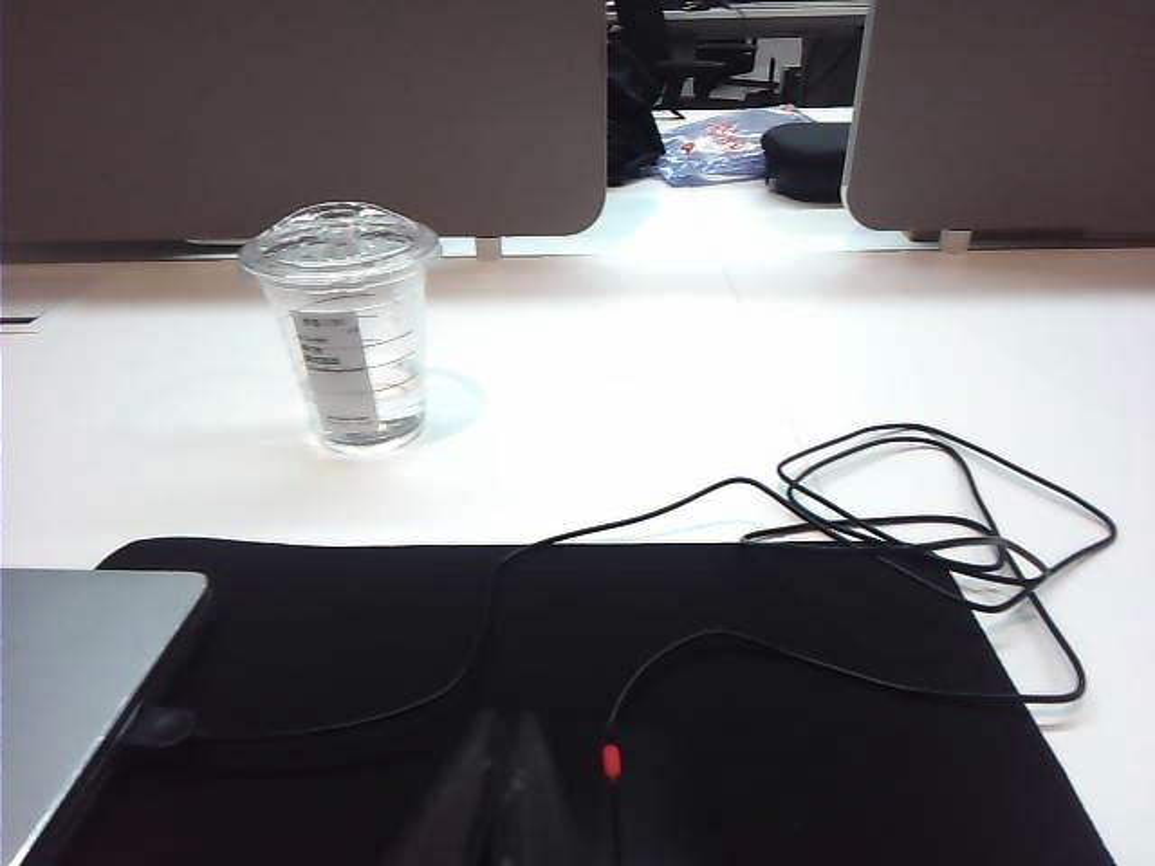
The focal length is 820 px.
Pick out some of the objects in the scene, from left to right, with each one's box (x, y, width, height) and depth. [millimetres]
- silver laptop: [0, 568, 206, 298]; 283 mm
- gray desk divider: [2, 0, 604, 244]; 640 mm
- black desk mat: [63, 539, 1049, 327]; 261 mm
- thin black cable: [197, 424, 920, 319]; 356 mm
- clear plastic cup: [240, 202, 200, 253]; 379 mm
- black backpack: [608, 36, 56, 150]; 935 mm
- clear plastic bag: [655, 108, 157, 78]; 967 mm
- black pouch: [762, 123, 88, 79]; 845 mm

